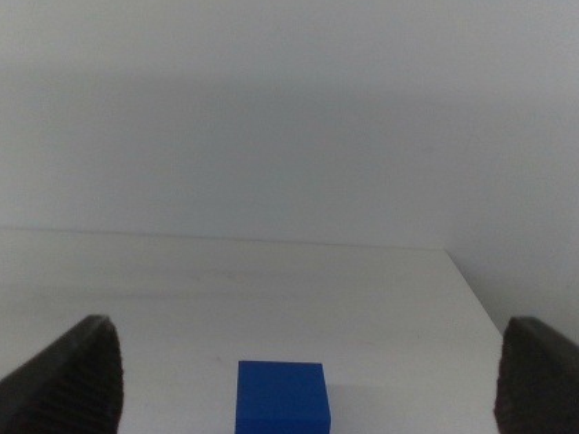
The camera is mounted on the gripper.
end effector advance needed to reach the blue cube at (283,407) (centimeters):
17
